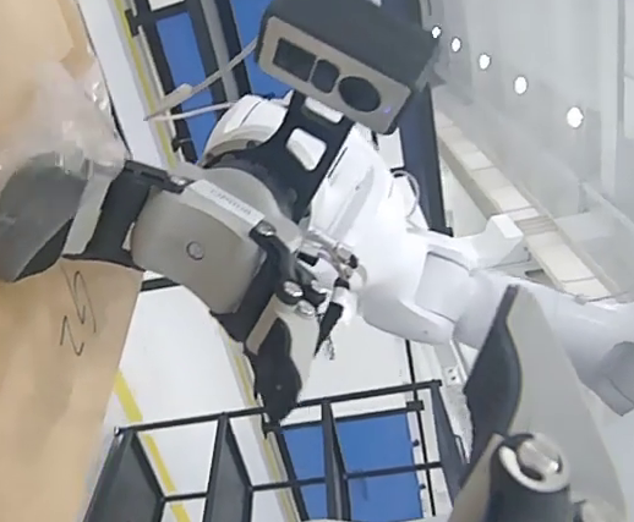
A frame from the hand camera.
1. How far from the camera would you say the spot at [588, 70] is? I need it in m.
5.428 meters
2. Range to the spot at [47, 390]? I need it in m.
0.235 meters
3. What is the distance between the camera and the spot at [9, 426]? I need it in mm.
200 millimeters
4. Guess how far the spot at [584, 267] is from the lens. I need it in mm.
5250 millimeters
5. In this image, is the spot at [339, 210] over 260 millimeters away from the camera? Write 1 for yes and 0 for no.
1
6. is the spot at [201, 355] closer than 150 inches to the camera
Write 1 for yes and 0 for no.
1
